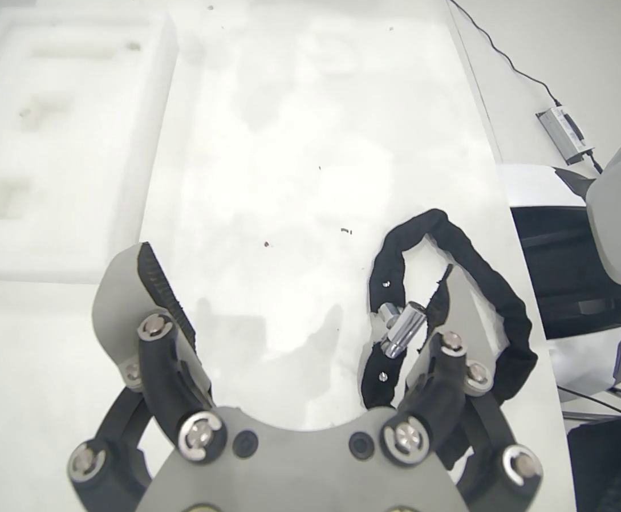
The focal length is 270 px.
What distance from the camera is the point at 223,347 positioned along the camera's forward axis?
23.8cm

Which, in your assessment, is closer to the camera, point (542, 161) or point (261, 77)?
point (261, 77)

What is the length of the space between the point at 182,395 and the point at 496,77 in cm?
180.5

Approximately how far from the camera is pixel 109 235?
21.2 cm

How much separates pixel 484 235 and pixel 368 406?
22.8cm

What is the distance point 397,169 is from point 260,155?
15.7 cm

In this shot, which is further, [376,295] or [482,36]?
[482,36]

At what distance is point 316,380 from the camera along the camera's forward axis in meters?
0.242

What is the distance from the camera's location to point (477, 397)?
81mm

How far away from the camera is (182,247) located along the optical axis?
256mm

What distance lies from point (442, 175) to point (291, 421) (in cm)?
30.9

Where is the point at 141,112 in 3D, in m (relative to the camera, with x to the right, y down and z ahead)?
(-0.164, -0.139, 0.252)

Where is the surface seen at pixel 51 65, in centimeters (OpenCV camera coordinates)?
(-27.3, -20.1, 25.5)

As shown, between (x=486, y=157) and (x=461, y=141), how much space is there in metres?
0.037

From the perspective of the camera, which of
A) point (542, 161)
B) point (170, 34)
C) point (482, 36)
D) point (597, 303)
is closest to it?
point (170, 34)

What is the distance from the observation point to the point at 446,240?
0.282m

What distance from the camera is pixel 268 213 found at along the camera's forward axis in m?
0.278

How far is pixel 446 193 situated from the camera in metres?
0.318

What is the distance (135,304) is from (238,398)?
0.579ft

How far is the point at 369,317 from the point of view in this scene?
10.41 inches

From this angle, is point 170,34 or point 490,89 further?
point 490,89

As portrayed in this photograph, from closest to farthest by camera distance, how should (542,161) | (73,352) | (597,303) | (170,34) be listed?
(73,352) → (170,34) → (597,303) → (542,161)

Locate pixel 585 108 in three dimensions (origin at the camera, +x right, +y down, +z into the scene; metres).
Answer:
(1.481, -0.792, 1.355)
